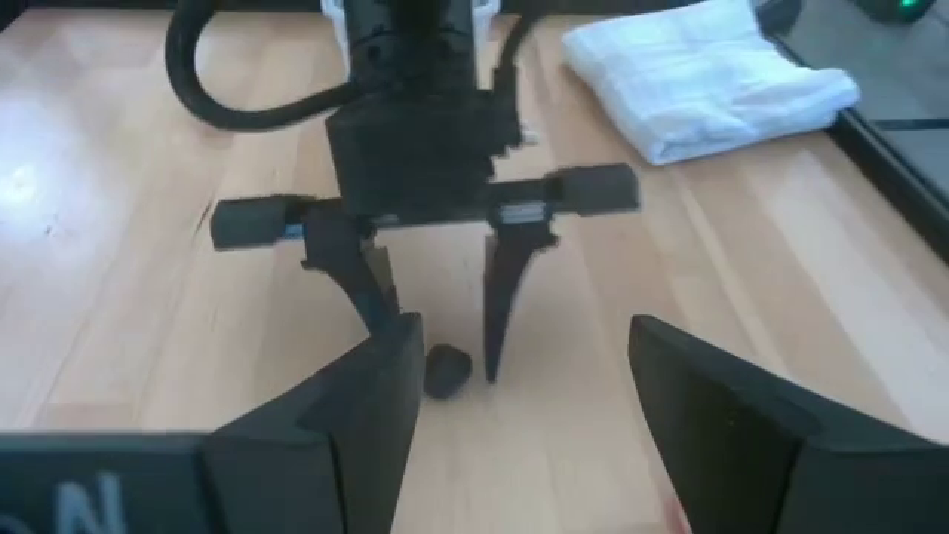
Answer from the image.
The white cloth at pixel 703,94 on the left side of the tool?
No
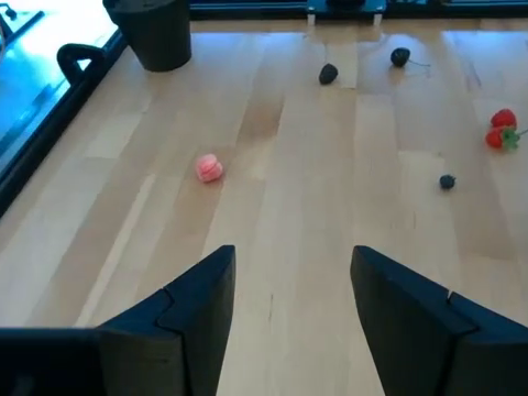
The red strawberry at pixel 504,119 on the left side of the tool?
No
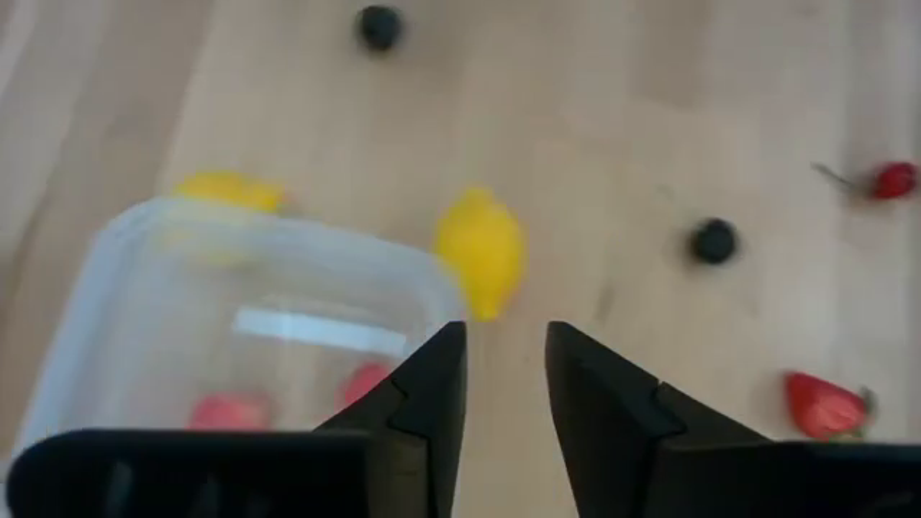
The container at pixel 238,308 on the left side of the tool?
Yes
